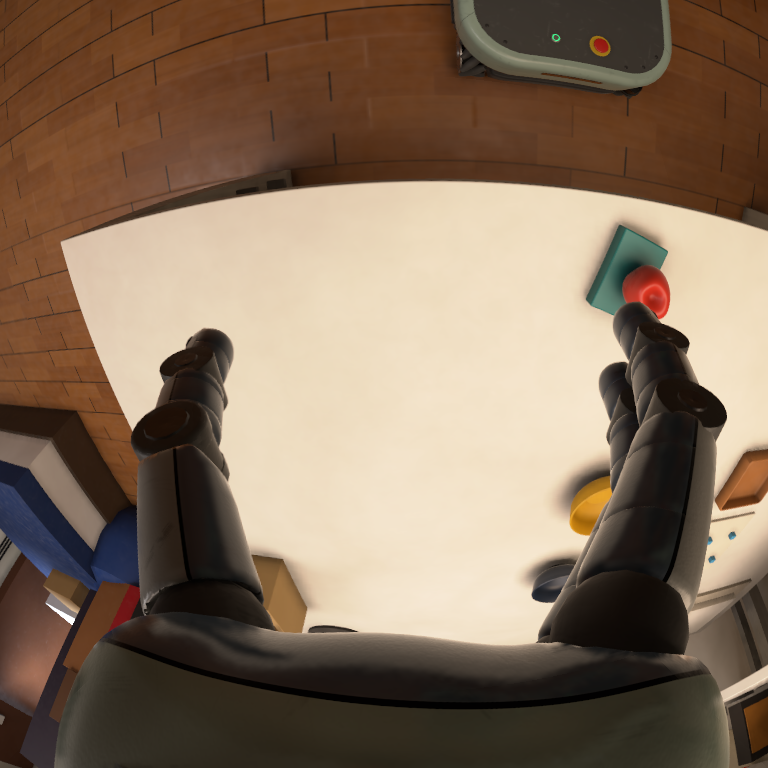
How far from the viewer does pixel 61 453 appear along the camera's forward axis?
1.484 metres

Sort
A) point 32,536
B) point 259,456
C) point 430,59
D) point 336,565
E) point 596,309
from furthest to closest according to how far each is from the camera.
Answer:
1. point 32,536
2. point 430,59
3. point 336,565
4. point 259,456
5. point 596,309

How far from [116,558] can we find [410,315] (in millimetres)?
2184

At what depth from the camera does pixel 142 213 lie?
1.376 ft

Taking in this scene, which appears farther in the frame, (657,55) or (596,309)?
(657,55)

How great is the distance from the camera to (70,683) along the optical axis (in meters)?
1.053

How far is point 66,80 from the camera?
74.3 cm

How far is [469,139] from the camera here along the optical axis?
87.4 centimetres

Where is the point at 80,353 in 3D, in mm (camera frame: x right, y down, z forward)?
(-1355, -136, 1393)

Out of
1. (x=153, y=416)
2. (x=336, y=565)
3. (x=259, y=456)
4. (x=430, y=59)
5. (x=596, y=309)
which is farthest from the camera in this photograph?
(x=430, y=59)

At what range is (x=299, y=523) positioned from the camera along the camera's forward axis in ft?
2.092

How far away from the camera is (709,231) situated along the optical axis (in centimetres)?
30.4

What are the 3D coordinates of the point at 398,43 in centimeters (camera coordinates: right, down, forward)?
(3.7, -86.6, 73.9)

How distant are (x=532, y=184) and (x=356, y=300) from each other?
0.213m

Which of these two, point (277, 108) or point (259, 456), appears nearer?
point (259, 456)

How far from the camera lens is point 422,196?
1.102 feet

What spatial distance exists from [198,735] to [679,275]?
0.492 metres

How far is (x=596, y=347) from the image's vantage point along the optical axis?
403 mm

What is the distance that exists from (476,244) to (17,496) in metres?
2.090

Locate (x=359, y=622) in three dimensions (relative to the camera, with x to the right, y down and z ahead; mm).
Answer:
(-63, 610, 881)

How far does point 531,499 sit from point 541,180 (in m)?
0.834

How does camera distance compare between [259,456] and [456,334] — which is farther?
[259,456]

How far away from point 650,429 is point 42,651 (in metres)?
3.829
